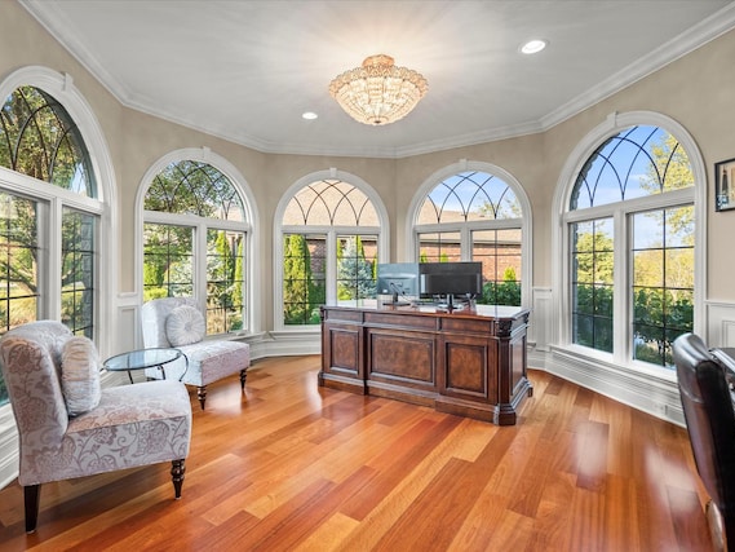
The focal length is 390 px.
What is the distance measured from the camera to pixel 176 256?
14.5 feet

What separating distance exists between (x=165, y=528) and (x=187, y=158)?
374 centimetres

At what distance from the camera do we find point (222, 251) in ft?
16.1

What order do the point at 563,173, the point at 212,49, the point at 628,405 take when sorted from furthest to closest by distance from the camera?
the point at 563,173
the point at 628,405
the point at 212,49

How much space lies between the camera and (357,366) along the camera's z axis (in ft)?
12.9

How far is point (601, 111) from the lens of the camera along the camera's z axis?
3.93m

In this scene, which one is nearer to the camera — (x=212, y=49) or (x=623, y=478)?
(x=623, y=478)

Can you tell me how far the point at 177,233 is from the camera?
4.42 meters

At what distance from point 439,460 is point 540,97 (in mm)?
3596

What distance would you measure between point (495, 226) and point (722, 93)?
2493 mm

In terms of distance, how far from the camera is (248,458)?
255 centimetres

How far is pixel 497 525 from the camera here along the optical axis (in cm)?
195

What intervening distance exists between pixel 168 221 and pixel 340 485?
3.40 meters

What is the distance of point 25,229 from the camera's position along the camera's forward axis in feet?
8.48

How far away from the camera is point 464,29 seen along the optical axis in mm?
2818

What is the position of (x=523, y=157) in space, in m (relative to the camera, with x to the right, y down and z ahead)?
(1.90, -1.45, 4.85)

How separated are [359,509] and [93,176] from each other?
3.49m

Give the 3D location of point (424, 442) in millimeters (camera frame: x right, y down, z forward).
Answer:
(407, 1208, 2844)

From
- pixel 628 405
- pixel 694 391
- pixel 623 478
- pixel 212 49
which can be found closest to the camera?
pixel 694 391

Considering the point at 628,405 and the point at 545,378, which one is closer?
the point at 628,405

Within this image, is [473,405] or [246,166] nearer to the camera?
[473,405]

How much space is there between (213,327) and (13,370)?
3160 mm

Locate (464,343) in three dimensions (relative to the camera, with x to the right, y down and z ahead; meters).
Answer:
(0.82, 0.57, 3.36)
